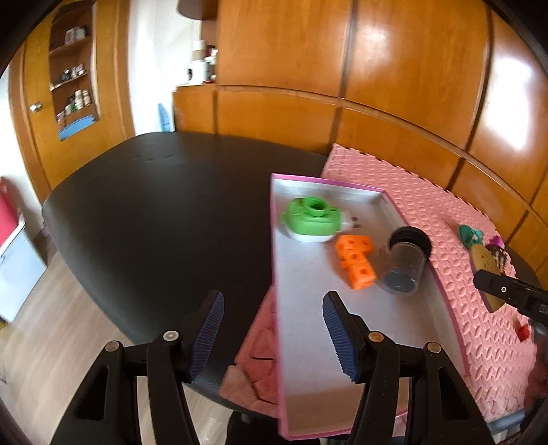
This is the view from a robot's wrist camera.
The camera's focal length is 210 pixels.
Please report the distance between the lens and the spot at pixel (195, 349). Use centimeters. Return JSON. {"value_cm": 6.9}
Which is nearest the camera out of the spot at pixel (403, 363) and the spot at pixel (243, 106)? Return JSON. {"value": "spot at pixel (403, 363)"}
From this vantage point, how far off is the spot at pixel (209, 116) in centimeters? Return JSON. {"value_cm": 60.6}
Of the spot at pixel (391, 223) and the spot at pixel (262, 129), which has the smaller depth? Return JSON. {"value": "spot at pixel (391, 223)"}
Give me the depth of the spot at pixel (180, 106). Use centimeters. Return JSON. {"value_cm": 63.8}
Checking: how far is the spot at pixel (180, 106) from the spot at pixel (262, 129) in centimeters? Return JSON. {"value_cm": 37.5}
